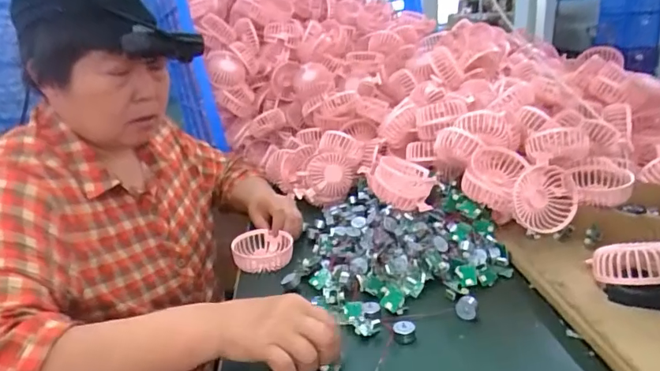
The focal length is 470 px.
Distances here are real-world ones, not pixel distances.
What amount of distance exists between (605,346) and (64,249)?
23.82 inches

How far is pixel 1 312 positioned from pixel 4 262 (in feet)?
0.210

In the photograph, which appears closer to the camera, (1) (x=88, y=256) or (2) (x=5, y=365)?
(2) (x=5, y=365)

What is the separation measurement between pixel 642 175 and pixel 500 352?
41.9 cm

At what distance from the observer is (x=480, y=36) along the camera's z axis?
1.015 metres

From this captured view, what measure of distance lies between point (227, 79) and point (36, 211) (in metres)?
0.585

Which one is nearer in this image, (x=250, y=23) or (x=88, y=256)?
(x=88, y=256)

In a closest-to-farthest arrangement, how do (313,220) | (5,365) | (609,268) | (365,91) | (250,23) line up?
(5,365) < (609,268) < (313,220) < (365,91) < (250,23)

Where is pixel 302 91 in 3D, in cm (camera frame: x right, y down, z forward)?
(-6.0, -20.6, 103.5)

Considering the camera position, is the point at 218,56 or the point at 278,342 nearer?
the point at 278,342

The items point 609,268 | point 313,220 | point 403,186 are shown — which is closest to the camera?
point 609,268

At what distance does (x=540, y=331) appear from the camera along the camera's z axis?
513 mm

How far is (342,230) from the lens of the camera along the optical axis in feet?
2.377

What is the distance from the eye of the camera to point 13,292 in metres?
0.494

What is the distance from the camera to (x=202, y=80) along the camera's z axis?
112.0 centimetres

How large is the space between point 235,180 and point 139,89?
1.022ft

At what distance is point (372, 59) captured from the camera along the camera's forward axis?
1.108 m

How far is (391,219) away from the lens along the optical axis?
71.6 cm

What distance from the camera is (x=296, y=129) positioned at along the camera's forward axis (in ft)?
3.699

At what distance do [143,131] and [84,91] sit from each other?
0.088 meters

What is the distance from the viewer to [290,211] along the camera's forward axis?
743mm

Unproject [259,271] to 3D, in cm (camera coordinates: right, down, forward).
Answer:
(-10.2, 12.3, 68.0)

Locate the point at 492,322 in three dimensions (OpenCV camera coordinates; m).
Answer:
(0.183, 0.155, 0.535)
